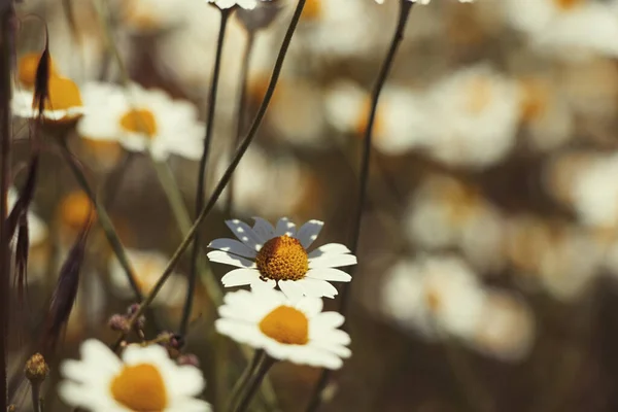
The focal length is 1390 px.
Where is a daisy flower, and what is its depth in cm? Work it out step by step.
Position in the image: (282, 258)
Opposite edges: (208, 245), (354, 264)
Span in pixels = sqrt((354 - 208)**2 + (264 - 245)**2) = 147 px
True span ~ 3.0 cm
Distance from the camera = focal length * true span / span in pixels = 1390 * 3.0 / 147 = 28.4 cm
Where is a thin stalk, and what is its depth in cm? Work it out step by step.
Position in the image: (203, 169)
Opposite edges: (184, 333), (225, 8)
Span in pixels = sqrt((225 - 184)**2 + (333 - 8)**2) = 328 px
True span ~ 7.1 cm
Distance from the camera = focal length * true span / span in pixels = 1390 * 7.1 / 328 = 30.1 cm
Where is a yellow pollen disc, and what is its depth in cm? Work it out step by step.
Position in the image: (282, 259)
Opposite edges: (255, 259), (308, 260)
Span in pixels = sqrt((308 - 255)**2 + (260 - 259)**2) = 53 px
True span ~ 1.1 cm
Distance from the camera = focal length * true span / span in pixels = 1390 * 1.1 / 53 = 28.8 cm
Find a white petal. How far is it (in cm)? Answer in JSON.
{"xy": [232, 247], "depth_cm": 28.3}
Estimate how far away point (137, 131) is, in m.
0.357
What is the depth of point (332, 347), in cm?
26.5
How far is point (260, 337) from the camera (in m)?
0.260
